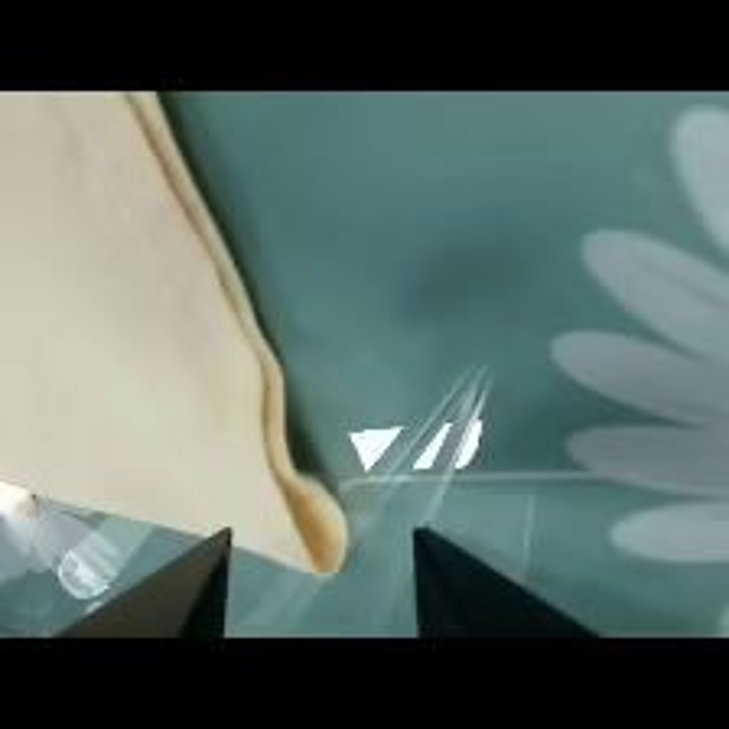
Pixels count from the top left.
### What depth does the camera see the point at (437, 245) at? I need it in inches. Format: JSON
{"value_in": 5.8}

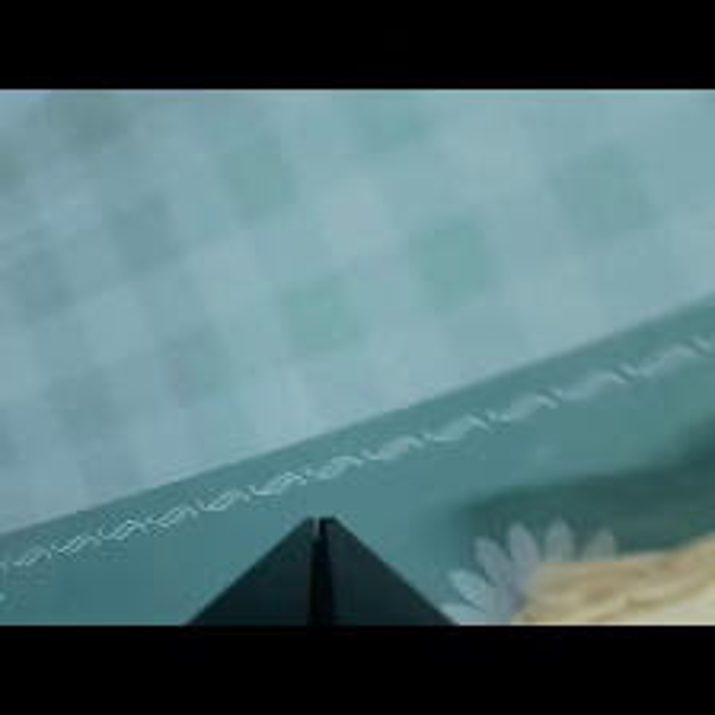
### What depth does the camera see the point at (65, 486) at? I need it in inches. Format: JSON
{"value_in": 18.7}

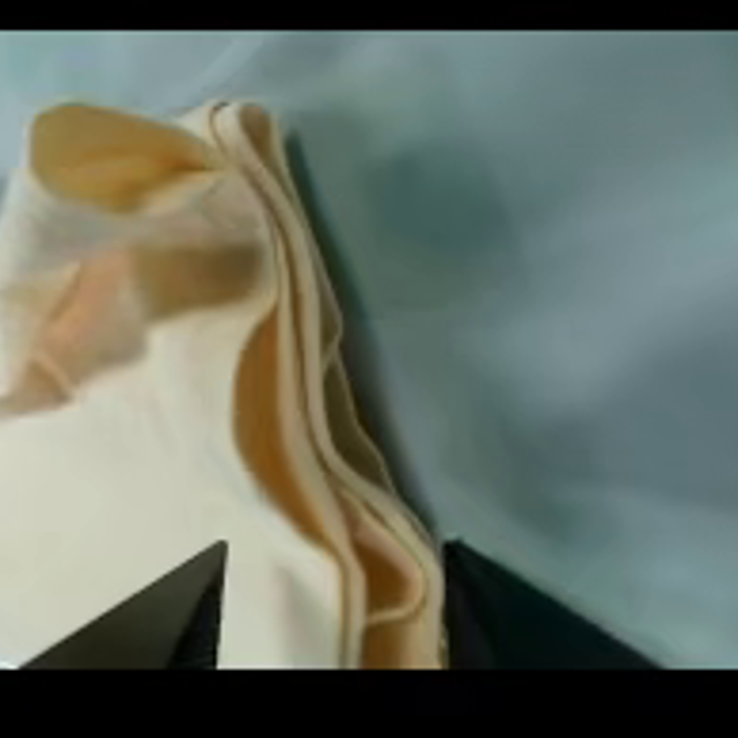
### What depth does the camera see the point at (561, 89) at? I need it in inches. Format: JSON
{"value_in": 5.6}

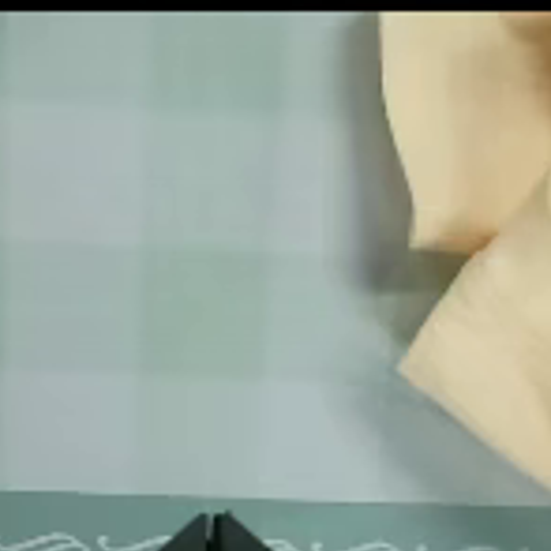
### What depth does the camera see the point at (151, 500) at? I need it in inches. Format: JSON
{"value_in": 11.1}

